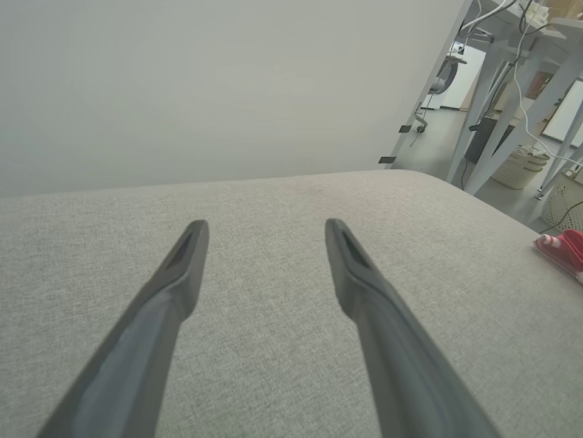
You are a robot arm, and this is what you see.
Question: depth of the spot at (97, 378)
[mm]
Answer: 51 mm from the camera.

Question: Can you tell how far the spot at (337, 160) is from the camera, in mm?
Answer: Roughly 766 mm from the viewpoint.

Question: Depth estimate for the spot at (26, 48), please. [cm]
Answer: Estimated at 32.6 cm.

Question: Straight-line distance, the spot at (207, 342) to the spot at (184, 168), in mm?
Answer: My estimate is 441 mm.

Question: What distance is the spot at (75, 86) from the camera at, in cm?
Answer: Depth: 38.0 cm.

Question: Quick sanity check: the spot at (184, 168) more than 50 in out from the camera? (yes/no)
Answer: No

